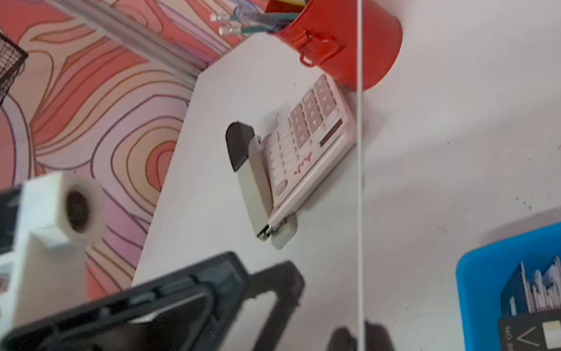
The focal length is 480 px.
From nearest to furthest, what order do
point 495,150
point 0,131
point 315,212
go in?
1. point 495,150
2. point 315,212
3. point 0,131

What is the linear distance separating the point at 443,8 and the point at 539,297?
293 millimetres

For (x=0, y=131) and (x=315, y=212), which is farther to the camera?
(x=0, y=131)

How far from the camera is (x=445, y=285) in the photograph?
0.344 metres

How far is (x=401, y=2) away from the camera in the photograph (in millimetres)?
502

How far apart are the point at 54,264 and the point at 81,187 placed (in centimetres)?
3.5

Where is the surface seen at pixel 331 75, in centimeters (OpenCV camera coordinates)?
(5.5, -10.1, 49.7)

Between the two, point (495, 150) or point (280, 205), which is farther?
point (280, 205)

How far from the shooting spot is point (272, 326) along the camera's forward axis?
0.249 metres

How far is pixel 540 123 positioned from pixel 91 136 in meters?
0.732

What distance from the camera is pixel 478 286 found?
0.286 metres

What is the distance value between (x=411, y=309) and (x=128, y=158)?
644 millimetres

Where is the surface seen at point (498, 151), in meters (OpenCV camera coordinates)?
(0.163, -0.016, 0.340)

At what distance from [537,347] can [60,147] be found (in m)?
0.765

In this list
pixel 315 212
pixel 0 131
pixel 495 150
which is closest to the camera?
pixel 495 150

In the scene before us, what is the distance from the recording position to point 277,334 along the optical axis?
24.9 cm

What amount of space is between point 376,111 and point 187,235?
34.5cm

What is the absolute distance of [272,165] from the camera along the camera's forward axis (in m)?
0.550

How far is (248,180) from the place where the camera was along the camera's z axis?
0.533 m

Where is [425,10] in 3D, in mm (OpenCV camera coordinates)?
(151, -161, 463)

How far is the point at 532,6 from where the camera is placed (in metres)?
0.352

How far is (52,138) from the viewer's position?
0.822 m
